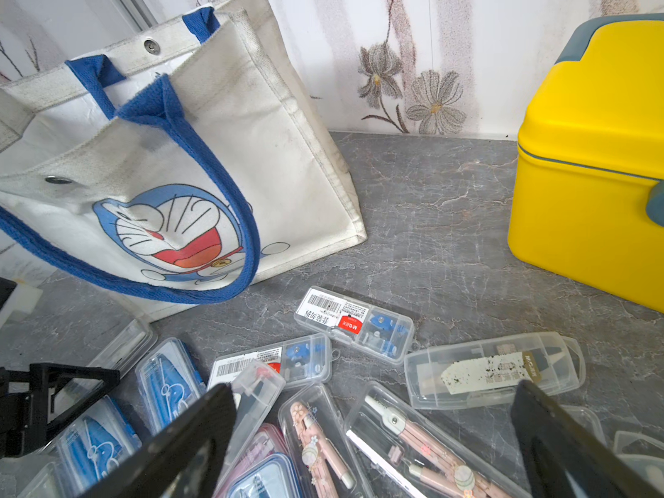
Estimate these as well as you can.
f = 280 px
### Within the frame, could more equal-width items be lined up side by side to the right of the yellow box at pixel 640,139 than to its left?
no

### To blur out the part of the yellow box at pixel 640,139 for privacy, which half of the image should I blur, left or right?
right

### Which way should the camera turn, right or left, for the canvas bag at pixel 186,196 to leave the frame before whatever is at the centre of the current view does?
right

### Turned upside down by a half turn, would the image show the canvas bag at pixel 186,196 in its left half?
no

